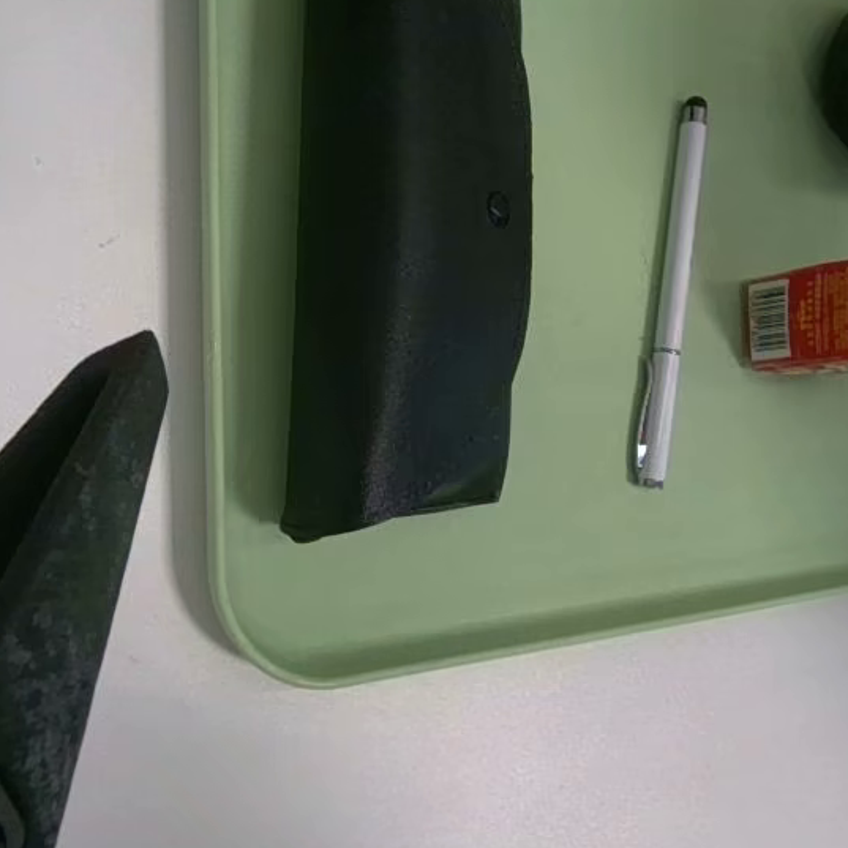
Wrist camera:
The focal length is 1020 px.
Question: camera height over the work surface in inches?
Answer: 10.3

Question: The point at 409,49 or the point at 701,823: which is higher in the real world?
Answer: point at 409,49

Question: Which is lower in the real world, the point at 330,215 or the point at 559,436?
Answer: point at 559,436

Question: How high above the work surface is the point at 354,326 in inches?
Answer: 1.4

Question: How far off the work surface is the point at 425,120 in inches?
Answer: 1.7

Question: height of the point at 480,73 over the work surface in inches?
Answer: 1.5

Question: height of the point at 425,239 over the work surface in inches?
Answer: 1.7

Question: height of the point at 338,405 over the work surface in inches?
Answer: 1.3

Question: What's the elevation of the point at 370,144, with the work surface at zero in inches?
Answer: 1.5

